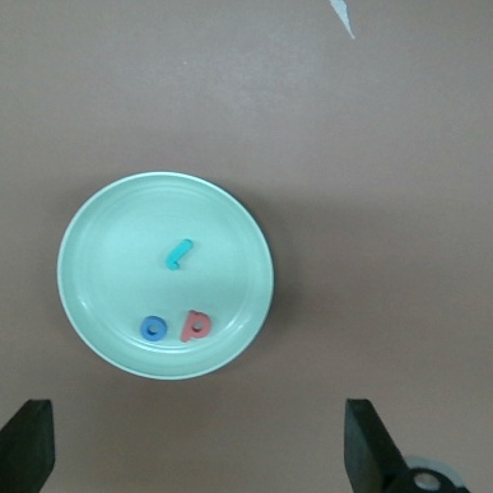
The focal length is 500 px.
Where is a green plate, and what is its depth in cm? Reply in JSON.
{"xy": [164, 246], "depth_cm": 46.9}
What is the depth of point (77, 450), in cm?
51.6
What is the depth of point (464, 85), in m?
0.437
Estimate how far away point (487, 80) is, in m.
0.436
